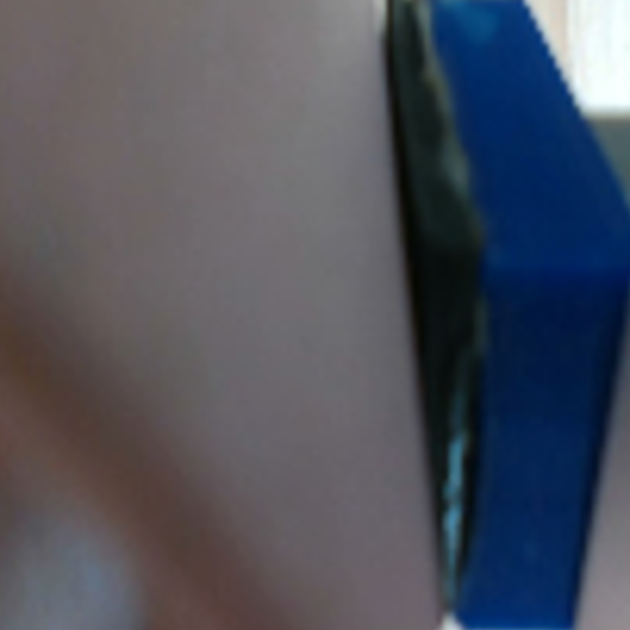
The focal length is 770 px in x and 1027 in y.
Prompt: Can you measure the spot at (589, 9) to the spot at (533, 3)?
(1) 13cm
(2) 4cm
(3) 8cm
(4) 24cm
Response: 2

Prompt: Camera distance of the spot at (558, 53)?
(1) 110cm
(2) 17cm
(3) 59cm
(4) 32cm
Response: 3

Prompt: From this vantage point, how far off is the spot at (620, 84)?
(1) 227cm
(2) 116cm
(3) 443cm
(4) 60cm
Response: 4

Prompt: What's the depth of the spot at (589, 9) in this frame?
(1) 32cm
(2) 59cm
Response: 2

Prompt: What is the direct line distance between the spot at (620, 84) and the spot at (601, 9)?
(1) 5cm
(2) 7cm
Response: 1

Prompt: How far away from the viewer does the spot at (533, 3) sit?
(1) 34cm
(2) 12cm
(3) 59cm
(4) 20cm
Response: 3

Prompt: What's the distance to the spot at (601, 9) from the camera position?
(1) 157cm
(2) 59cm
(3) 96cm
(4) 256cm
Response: 2

